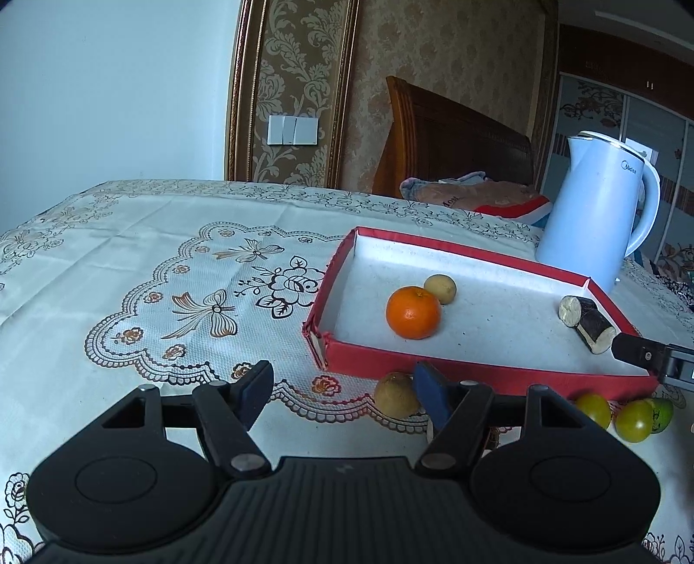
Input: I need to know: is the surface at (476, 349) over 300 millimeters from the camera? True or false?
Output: false
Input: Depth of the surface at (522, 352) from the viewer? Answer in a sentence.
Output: Seen from the camera, the surface at (522, 352) lies at a depth of 24.7 centimeters.
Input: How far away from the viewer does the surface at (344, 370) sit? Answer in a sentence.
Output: The surface at (344, 370) sits 20.1 centimeters from the camera.
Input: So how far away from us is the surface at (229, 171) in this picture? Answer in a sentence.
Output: The surface at (229, 171) has a depth from the camera of 82.2 centimeters.
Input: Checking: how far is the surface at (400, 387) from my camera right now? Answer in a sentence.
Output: The range from the camera to the surface at (400, 387) is 17.5 centimeters.
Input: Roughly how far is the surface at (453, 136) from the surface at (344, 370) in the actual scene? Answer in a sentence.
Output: The 3D distance between the surface at (453, 136) and the surface at (344, 370) comes to 147.9 centimeters.
